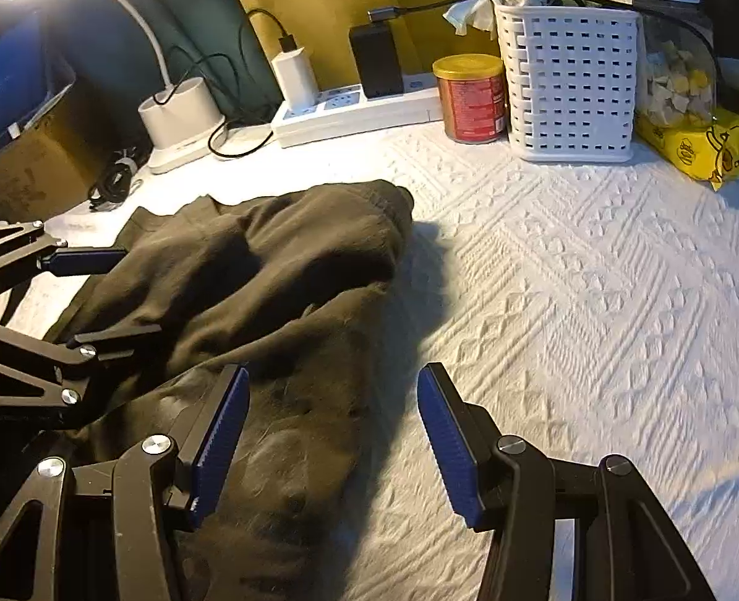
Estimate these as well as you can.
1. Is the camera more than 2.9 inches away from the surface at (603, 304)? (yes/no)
Yes
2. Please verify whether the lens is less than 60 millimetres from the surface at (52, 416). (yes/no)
No
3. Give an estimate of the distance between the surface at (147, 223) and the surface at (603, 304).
34.8 centimetres
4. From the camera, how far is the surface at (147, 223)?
29.4 centimetres
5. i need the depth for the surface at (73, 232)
33.0 centimetres
